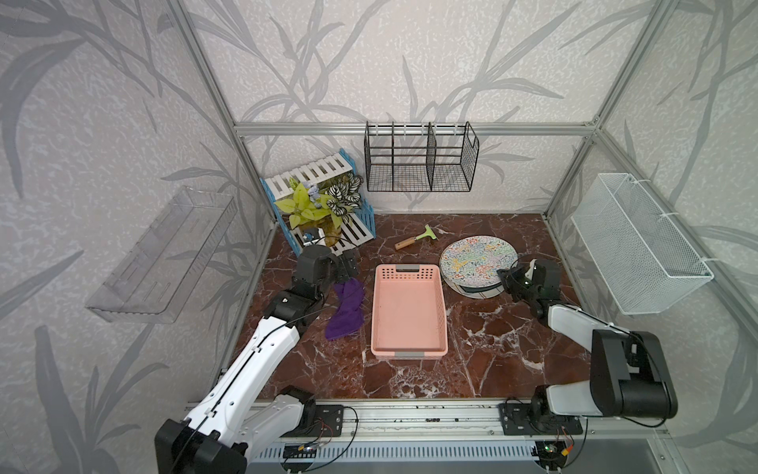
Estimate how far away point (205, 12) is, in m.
0.73
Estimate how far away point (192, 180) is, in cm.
80.2
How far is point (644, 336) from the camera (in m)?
0.47
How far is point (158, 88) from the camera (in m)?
0.69
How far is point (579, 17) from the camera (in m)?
0.75
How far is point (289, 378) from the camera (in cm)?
82.2
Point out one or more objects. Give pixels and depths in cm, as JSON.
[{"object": "blue white slatted crate", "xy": [274, 186], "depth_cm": 92.6}, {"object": "black wire basket", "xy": [398, 157], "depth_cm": 107.6}]
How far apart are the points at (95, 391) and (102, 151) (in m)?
0.46
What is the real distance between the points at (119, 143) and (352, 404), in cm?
80.7
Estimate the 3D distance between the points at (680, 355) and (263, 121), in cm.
133.2
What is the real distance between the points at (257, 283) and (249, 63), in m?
0.69
